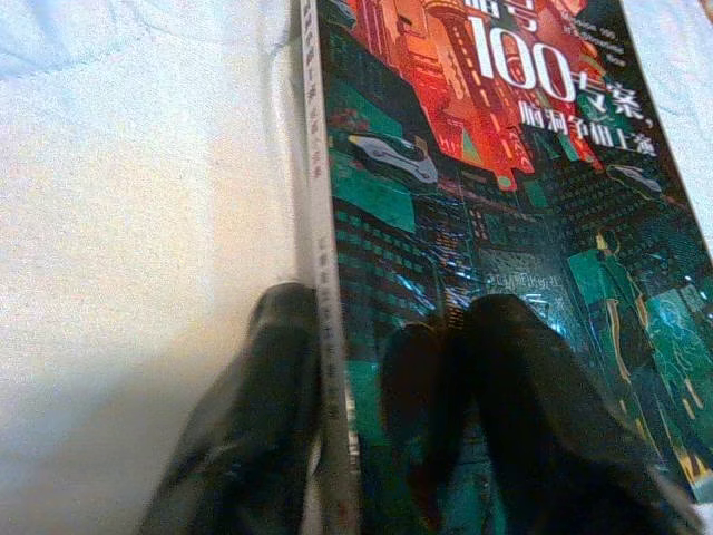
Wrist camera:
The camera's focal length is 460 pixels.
the book at [501, 167] distance from viewpoint:
0.123 m
the spot at [279, 303] distance from lens:
0.089 m
the spot at [298, 142] distance from viewpoint:
0.109 m
spatial distance the book at [501, 167] to the spot at [160, 18]:
0.093 m
camera-to-spot at [162, 162] distance:
0.098 m
